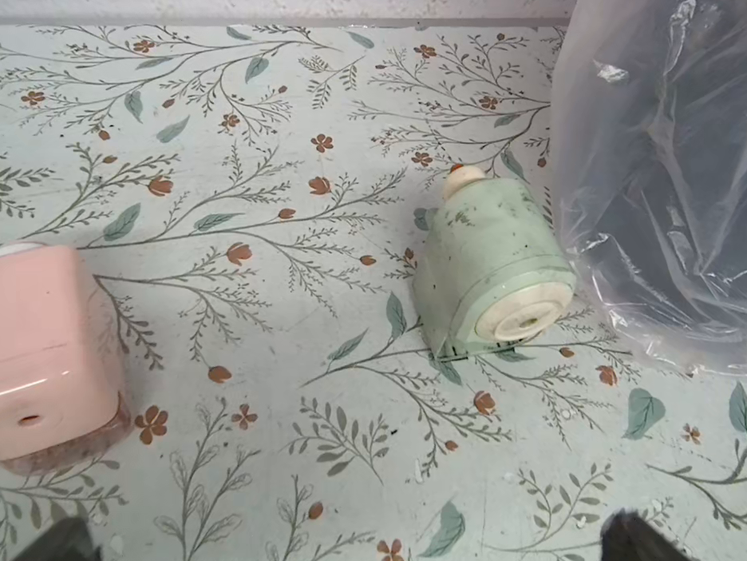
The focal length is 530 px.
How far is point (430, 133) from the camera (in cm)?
40.4
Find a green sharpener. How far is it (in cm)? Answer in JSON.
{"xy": [487, 262], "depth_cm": 24.2}
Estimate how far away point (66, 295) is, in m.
0.217
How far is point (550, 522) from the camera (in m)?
0.256
